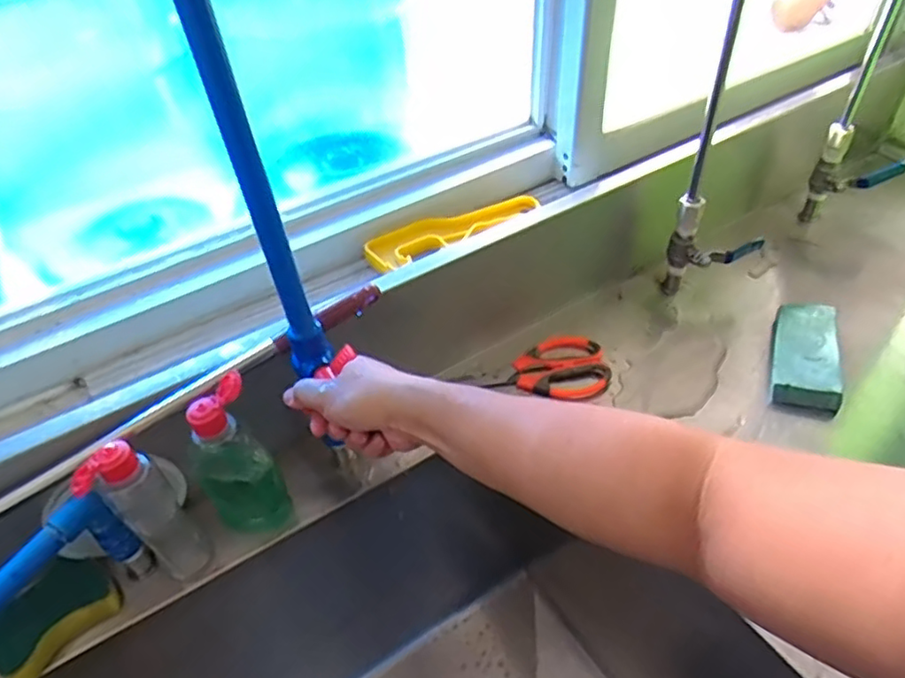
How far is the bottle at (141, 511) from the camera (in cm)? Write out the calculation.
Edge pixels: (90, 457), (211, 558)
Actual size: about 13.1 cm
Size in the image = sqrt((211 - 90)^2 + (558 - 457)^2) = 158 px
Focal length: about 640 px
Depth = focal length * actual size / size in the image = 640 * 13.1 / 158 = 53.1 cm
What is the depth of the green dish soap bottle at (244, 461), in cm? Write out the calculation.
Edge pixels: (220, 381), (281, 528)
Actual size: about 13.9 cm
Size in the image = sqrt((281 - 220)^2 + (528 - 381)^2) = 159 px
Depth = focal length * actual size / size in the image = 640 * 13.9 / 159 = 55.9 cm
